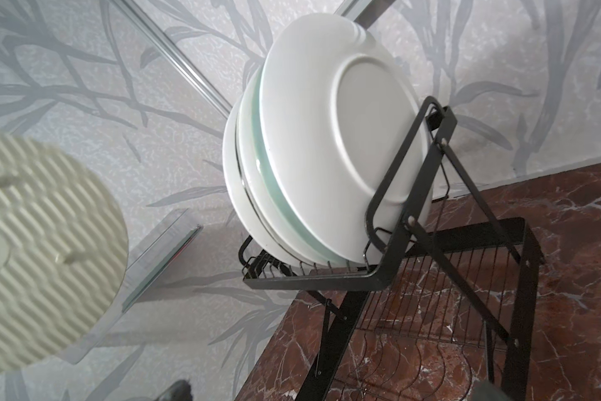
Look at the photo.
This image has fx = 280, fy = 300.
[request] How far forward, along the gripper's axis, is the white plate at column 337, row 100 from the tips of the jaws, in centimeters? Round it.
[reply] 15 centimeters
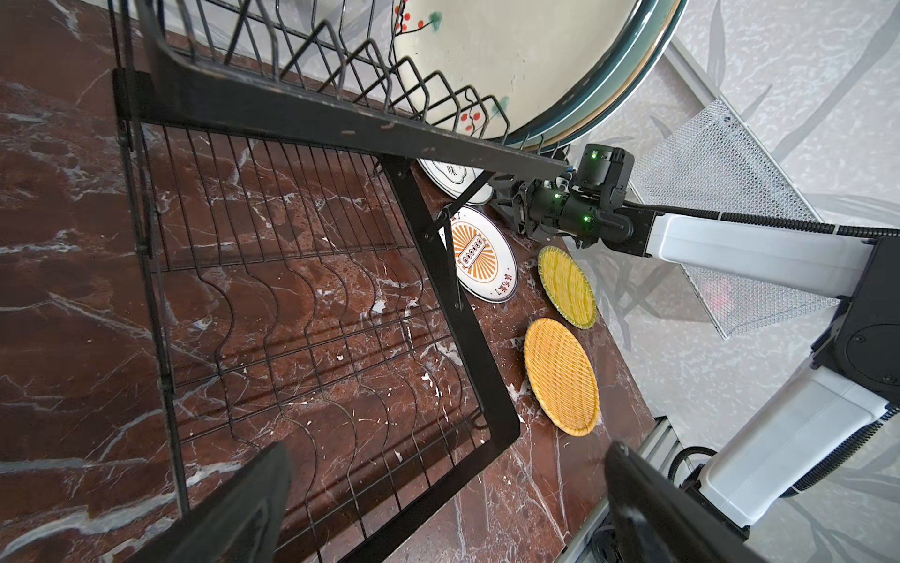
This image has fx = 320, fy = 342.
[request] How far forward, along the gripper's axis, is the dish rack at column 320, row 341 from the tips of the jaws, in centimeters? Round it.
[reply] 20 centimeters
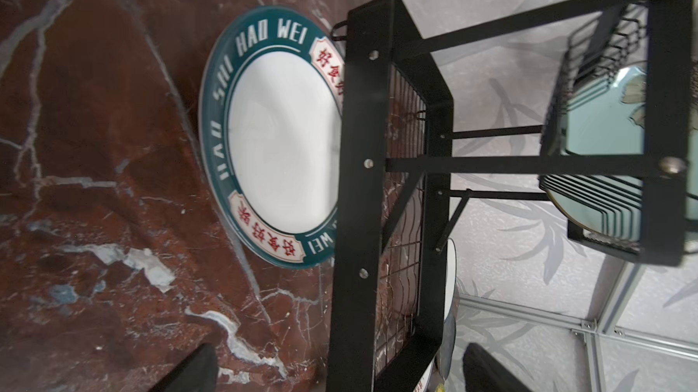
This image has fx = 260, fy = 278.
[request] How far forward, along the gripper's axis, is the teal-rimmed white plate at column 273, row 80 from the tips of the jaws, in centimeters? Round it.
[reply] 17 centimeters
